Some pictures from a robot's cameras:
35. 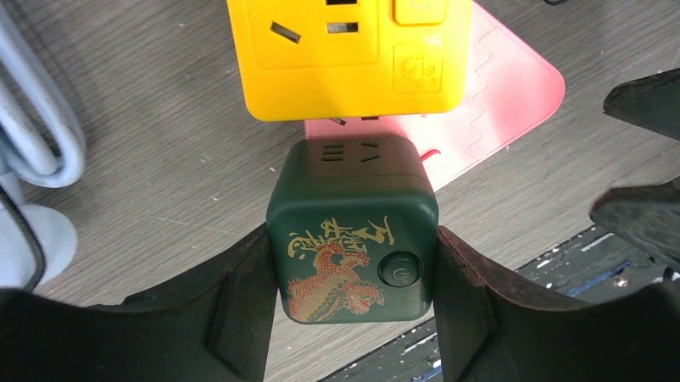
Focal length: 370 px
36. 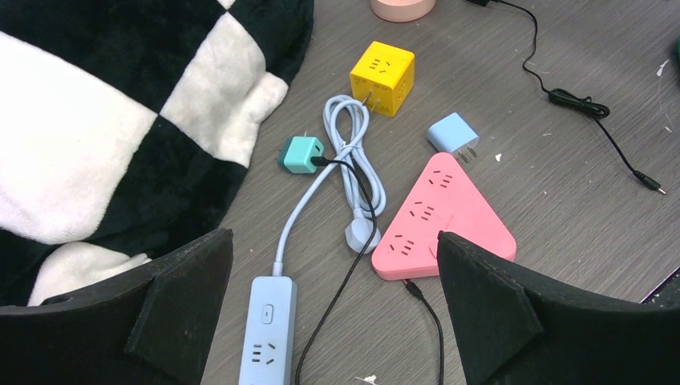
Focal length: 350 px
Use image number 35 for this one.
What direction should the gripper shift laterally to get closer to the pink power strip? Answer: right
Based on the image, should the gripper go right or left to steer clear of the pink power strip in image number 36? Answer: left
